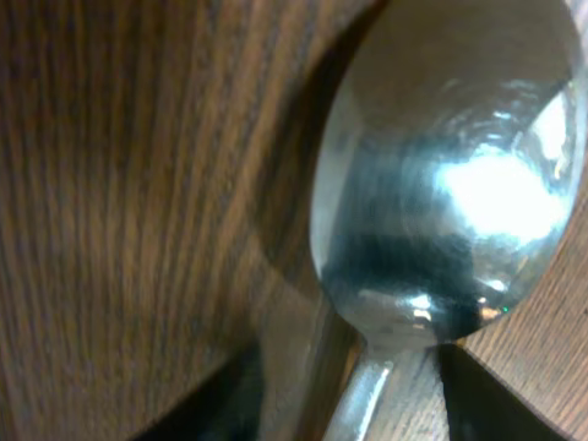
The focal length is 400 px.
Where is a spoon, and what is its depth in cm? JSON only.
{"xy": [450, 165], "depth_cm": 6.3}
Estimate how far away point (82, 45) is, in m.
0.06
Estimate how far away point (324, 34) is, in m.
0.06
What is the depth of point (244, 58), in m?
0.07
